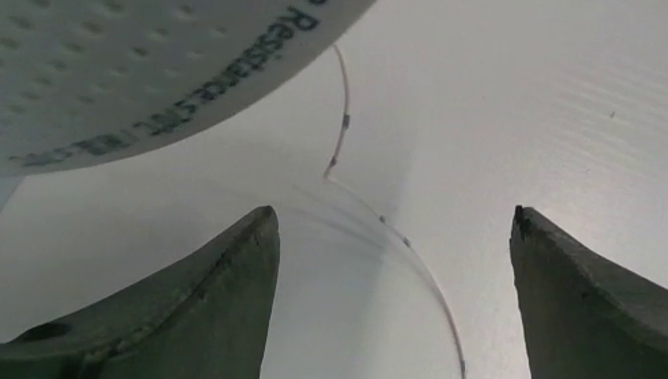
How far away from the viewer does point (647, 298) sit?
8.5 cm

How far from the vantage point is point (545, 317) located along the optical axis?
0.363 feet

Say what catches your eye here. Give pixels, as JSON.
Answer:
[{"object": "cables", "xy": [406, 241]}]

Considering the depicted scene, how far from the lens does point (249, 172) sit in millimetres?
191

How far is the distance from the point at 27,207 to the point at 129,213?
28 millimetres

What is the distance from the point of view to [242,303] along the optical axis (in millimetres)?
117

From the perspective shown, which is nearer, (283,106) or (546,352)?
(546,352)

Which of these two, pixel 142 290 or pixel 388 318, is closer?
pixel 142 290

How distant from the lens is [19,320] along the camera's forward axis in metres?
0.181

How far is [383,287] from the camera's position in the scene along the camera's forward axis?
0.627 ft

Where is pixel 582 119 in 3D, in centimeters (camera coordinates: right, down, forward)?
(9.2, -2.6, 20.4)

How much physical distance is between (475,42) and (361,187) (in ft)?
0.221

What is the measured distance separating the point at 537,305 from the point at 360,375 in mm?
85

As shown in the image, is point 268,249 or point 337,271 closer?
point 268,249

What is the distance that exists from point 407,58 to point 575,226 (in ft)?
0.276

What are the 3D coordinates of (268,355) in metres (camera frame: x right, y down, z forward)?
(-0.019, 0.051, 0.186)

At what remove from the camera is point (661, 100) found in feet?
0.683

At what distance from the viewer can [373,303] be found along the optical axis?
0.190 m
